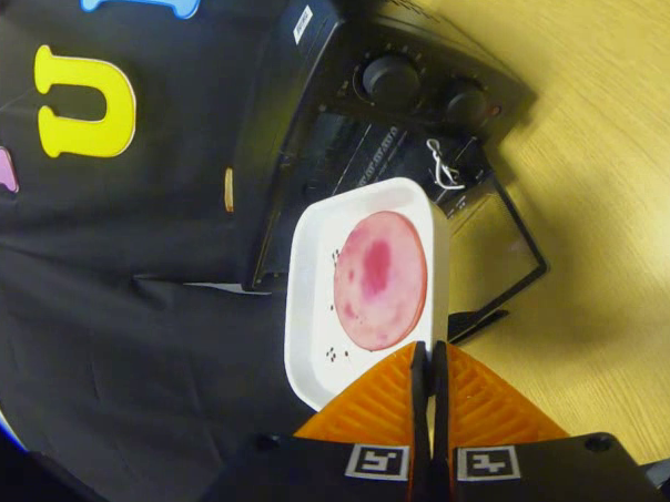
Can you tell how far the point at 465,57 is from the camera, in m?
Roughly 0.195 m.
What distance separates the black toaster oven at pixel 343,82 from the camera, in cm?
Roughly 20.0 cm.
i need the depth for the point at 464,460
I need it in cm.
Roughly 6.6 cm.
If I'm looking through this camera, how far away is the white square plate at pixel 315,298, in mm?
Roughly 249 mm.
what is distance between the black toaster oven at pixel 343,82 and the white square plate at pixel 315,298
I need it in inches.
Roughly 6.5 in.
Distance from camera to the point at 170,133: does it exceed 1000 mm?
No.
